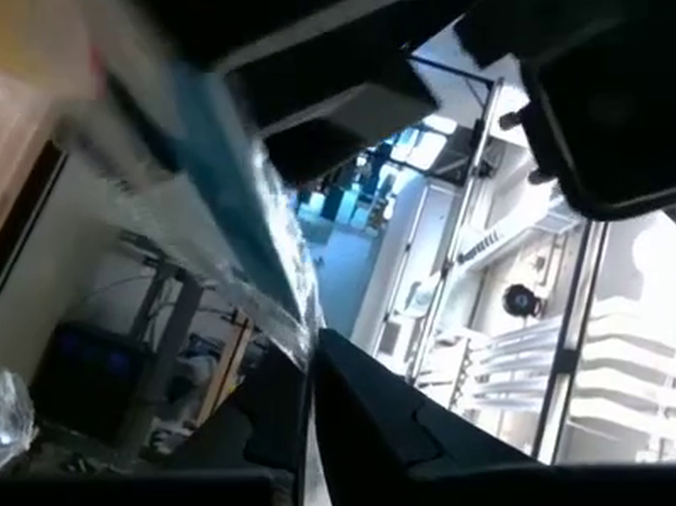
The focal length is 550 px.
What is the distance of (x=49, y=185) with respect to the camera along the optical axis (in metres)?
0.48

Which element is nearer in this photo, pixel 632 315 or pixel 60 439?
pixel 60 439

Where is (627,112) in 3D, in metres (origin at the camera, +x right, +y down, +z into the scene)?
(0.060, -0.030, 0.125)

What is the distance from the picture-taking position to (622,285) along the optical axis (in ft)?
10.60

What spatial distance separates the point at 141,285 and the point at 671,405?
9.311ft

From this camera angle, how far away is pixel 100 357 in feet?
8.46

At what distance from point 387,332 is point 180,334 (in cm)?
219.9

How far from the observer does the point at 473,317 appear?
14.945 feet

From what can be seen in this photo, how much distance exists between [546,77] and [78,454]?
9.635 ft

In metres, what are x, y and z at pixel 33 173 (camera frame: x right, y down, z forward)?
(-0.275, -0.072, 0.468)

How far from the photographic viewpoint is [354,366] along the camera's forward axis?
87mm

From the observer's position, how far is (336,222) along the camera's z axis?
4531 millimetres

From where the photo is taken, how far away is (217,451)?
6.0 cm

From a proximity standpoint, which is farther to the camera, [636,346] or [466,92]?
[466,92]

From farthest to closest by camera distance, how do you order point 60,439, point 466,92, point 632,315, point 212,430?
point 466,92
point 632,315
point 60,439
point 212,430

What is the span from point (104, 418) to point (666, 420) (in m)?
2.81

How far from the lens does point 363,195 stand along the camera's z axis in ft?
15.02
